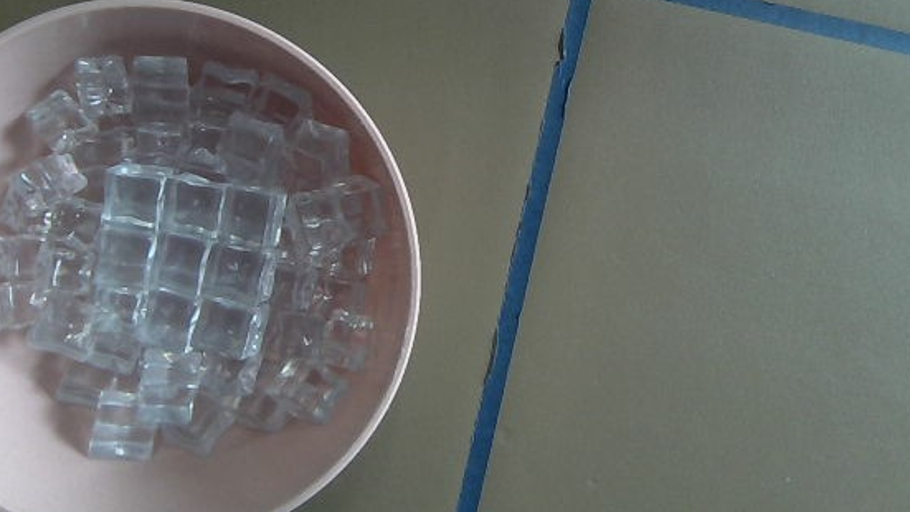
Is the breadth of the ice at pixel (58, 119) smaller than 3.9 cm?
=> yes
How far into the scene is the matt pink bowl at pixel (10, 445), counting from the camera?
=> About 30.5 cm from the camera.
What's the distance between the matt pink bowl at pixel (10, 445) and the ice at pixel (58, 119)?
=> About 13.2 cm apart.
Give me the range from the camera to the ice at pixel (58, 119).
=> 31.9 cm, roughly.
